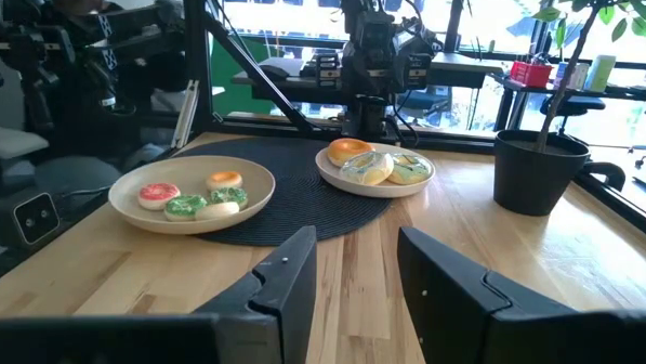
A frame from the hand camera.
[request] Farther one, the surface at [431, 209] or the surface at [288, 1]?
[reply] the surface at [288, 1]
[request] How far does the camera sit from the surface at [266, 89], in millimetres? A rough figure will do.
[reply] 725 mm
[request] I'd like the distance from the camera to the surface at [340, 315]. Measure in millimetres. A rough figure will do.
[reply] 306 mm
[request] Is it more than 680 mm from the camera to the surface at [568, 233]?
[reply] no
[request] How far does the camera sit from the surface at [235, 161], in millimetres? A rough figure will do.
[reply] 526 mm
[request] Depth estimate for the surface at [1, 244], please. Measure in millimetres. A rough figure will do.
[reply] 350 mm
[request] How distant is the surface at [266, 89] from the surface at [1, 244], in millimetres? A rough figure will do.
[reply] 495 mm
